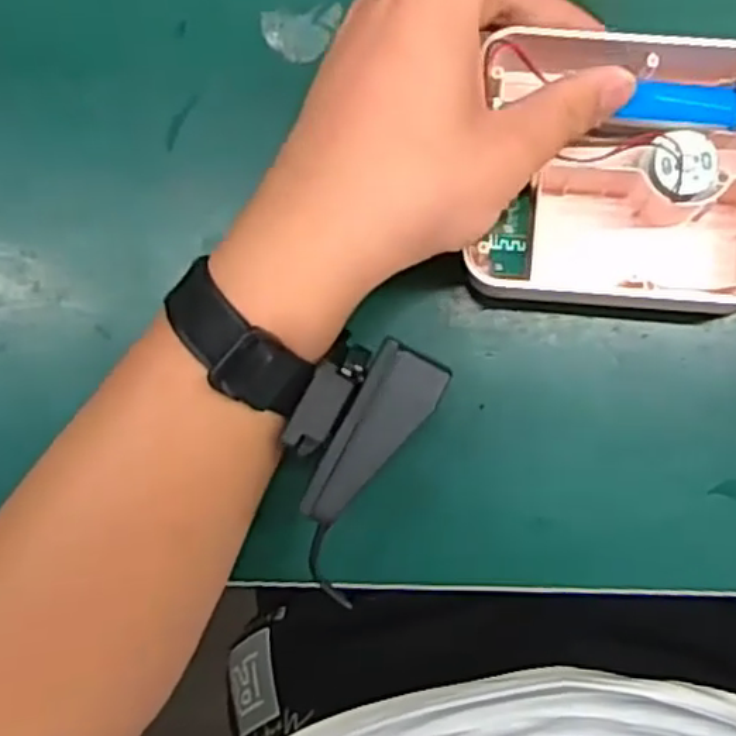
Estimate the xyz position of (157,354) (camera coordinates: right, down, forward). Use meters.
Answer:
(-0.072, -0.004, 0.309)

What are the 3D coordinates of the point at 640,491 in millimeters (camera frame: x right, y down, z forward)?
(121, 54, 374)

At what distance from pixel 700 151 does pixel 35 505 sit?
0.924 feet

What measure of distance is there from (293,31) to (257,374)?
0.17 meters

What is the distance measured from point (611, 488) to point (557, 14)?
0.639 feet

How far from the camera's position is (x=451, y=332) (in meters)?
0.37

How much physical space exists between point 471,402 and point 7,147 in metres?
0.23

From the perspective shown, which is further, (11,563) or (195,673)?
(195,673)

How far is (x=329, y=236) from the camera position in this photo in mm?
288

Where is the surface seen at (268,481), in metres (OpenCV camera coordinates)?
(-0.039, 0.045, 0.347)

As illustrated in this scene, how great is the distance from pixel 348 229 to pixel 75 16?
0.20 m

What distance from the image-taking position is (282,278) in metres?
0.29

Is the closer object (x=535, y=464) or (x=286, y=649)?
(x=535, y=464)

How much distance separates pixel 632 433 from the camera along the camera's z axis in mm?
374

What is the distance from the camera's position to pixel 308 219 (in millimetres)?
289

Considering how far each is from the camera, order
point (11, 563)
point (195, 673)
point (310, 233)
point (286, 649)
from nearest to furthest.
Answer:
point (310, 233) → point (11, 563) → point (286, 649) → point (195, 673)

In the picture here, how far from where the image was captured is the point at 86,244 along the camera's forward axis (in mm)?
398

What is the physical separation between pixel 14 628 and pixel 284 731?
245 mm

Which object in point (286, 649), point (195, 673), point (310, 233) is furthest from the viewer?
point (195, 673)

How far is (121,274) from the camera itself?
393mm

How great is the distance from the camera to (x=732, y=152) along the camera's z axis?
359 mm

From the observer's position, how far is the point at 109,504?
312mm

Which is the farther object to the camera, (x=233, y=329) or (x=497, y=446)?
(x=497, y=446)
